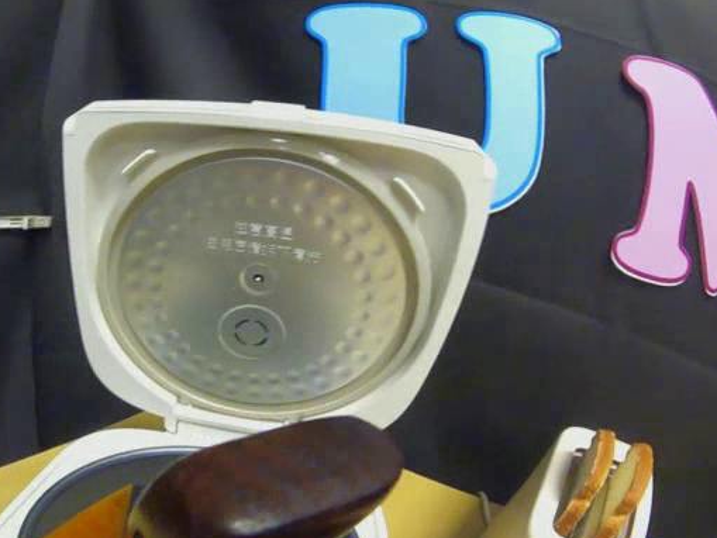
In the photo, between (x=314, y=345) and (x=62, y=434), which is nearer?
(x=314, y=345)

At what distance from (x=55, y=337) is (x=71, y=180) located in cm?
58.8

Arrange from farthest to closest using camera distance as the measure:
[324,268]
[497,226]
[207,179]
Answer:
[497,226]
[324,268]
[207,179]

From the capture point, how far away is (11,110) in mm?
547

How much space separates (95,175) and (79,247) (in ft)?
0.172

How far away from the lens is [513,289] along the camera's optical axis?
544 millimetres

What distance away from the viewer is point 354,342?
280 millimetres

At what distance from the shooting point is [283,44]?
541 millimetres

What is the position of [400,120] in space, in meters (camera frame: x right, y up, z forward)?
(0.069, 0.216, 0.572)

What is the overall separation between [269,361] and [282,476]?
22.7 cm

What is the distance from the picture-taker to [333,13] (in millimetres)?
520

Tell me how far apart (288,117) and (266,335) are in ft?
0.489

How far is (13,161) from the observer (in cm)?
56.9

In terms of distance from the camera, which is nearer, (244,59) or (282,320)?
(282,320)

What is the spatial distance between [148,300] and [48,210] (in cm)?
51.8

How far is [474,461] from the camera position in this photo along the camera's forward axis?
591 mm

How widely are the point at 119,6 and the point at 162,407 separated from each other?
0.709 meters

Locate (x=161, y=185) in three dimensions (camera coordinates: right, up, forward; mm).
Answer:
(-104, 53, 225)

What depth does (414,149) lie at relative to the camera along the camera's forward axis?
22.1 centimetres

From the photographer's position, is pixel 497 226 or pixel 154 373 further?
pixel 497 226

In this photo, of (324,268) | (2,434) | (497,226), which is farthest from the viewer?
(2,434)

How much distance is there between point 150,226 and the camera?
23.5 centimetres

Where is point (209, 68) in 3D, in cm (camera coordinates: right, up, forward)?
(-18.4, 32.5, 55.9)
